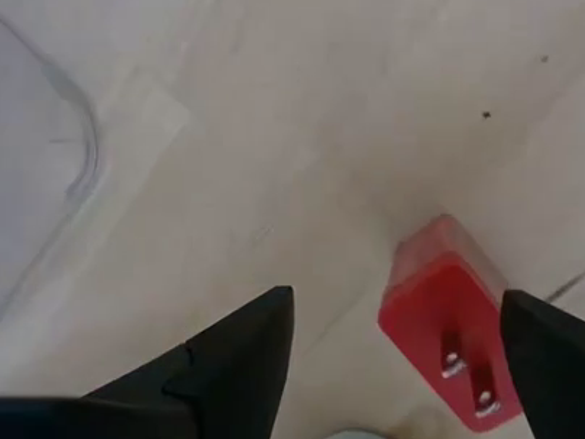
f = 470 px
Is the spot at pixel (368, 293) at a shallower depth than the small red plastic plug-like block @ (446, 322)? No.
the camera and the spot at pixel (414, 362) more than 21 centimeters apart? No.
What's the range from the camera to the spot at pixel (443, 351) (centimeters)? 12.5 centimeters.
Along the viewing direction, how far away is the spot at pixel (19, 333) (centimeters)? 22.8 centimeters.
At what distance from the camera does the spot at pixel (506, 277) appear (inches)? 6.3 inches.
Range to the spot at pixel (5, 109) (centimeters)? 19.9 centimeters.
